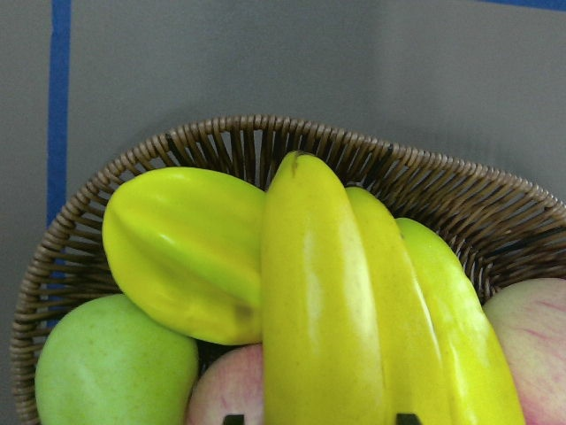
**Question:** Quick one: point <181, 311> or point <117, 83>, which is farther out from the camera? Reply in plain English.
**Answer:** Looking at point <117, 83> and point <181, 311>, the one further back is point <117, 83>.

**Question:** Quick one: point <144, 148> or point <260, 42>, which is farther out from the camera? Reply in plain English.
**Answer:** Looking at point <260, 42> and point <144, 148>, the one further back is point <260, 42>.

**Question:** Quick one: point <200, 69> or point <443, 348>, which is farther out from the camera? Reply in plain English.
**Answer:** Looking at point <443, 348> and point <200, 69>, the one further back is point <200, 69>.

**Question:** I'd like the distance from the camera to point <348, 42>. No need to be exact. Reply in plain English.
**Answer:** Point <348, 42> is at a depth of 23 centimeters.

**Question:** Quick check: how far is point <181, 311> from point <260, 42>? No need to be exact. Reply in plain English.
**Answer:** From point <181, 311> to point <260, 42> it is 15 centimeters.

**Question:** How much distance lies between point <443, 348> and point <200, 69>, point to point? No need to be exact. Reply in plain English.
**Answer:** The distance separating point <443, 348> and point <200, 69> is roughly 18 centimeters.

